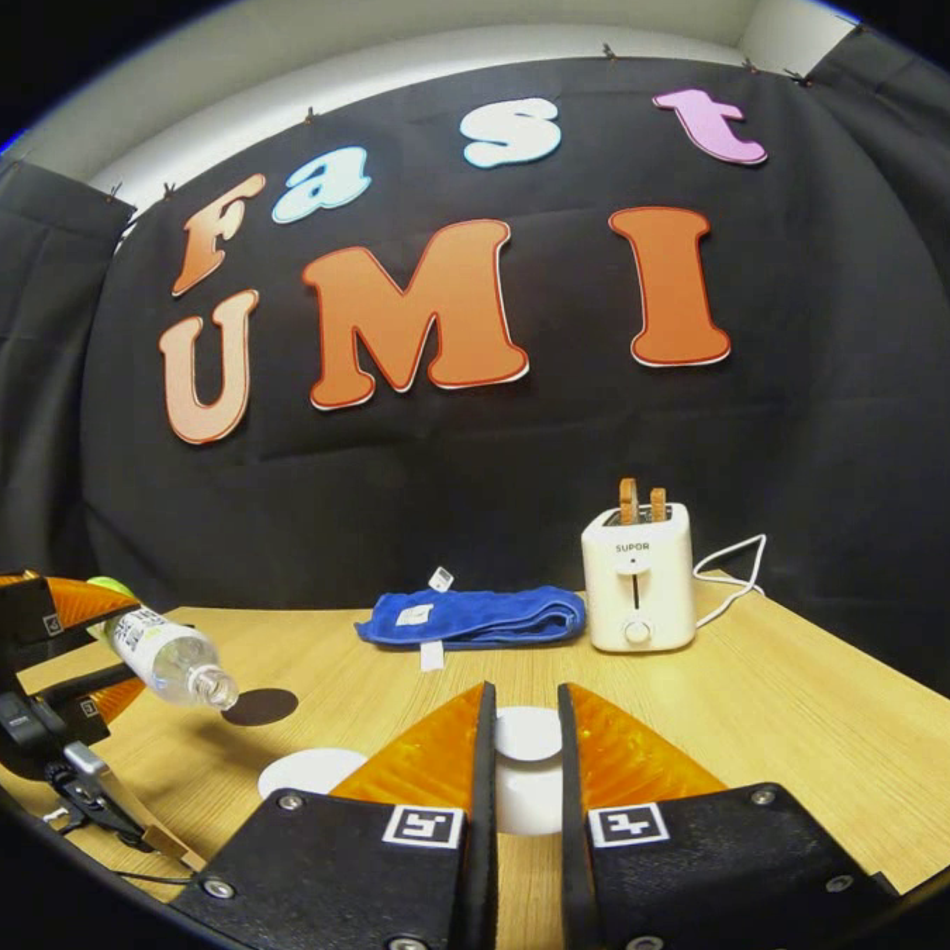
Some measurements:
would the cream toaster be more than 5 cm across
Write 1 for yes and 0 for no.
1

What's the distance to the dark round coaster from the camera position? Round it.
37 cm

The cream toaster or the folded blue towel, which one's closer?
the cream toaster

